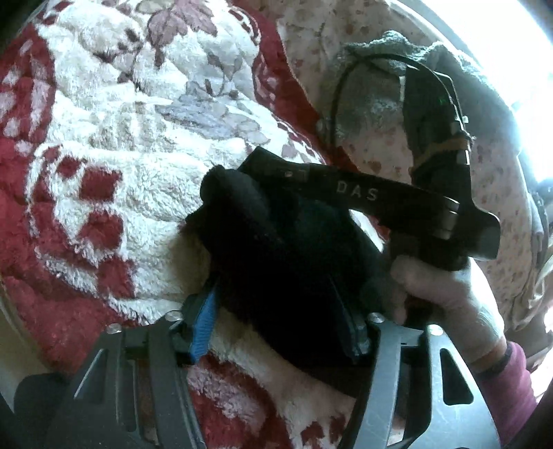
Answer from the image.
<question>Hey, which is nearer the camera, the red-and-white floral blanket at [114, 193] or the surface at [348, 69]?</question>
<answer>the red-and-white floral blanket at [114, 193]</answer>
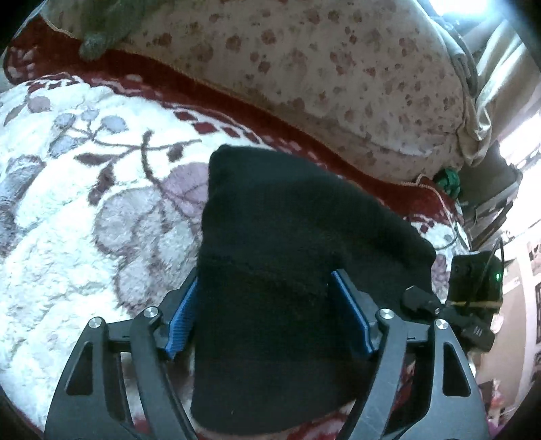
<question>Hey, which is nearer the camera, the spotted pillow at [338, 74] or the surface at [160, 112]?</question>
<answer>the surface at [160, 112]</answer>
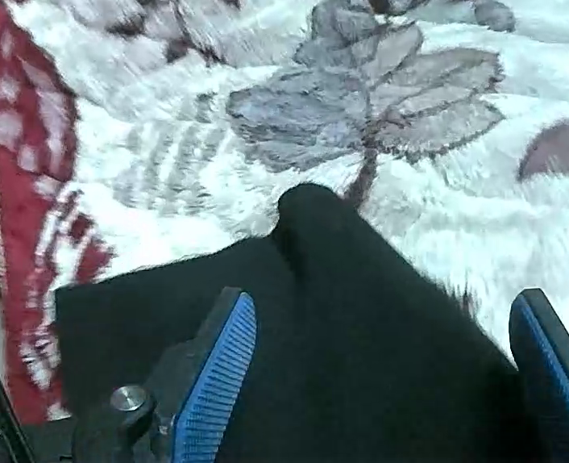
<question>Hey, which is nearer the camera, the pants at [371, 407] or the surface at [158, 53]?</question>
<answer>the pants at [371, 407]</answer>
